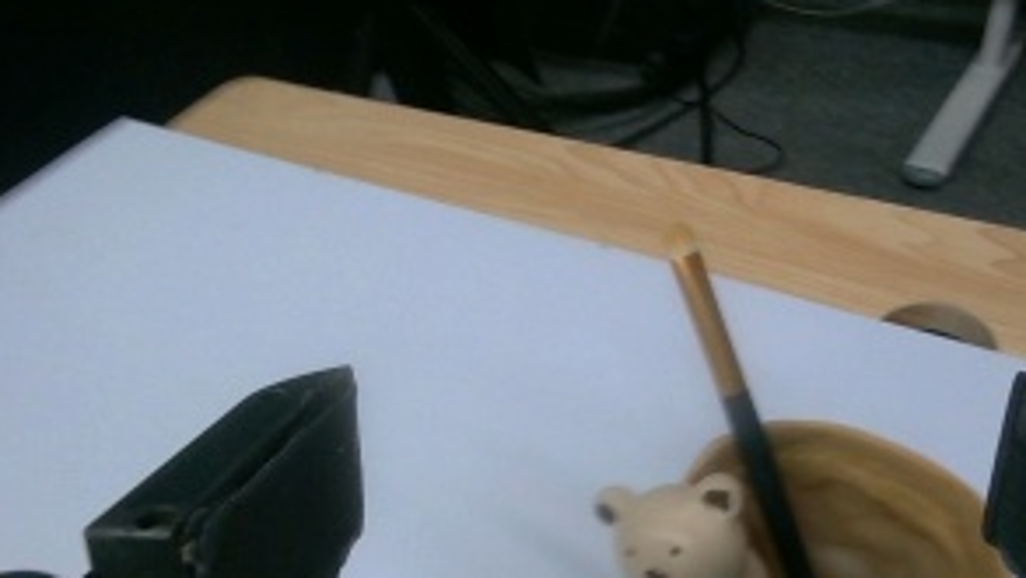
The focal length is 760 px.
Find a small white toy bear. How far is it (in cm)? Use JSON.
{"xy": [695, 569], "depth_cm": 15.4}
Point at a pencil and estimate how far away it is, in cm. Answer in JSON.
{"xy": [751, 439], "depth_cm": 19.3}
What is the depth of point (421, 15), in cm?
140.0
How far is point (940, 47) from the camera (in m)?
1.58
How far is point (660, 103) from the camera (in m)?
1.60
